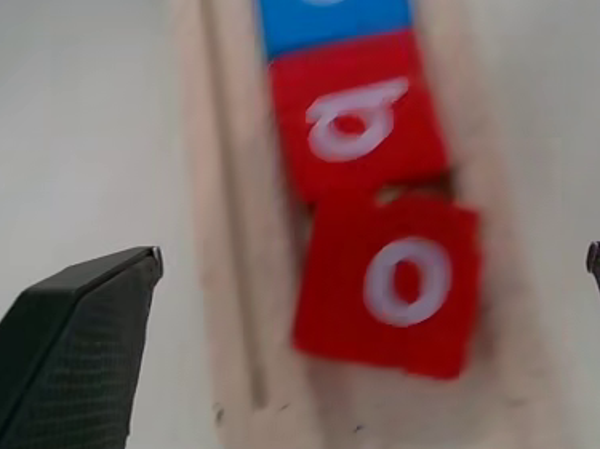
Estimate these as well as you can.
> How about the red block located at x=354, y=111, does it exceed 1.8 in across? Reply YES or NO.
NO
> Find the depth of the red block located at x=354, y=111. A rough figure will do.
5 in
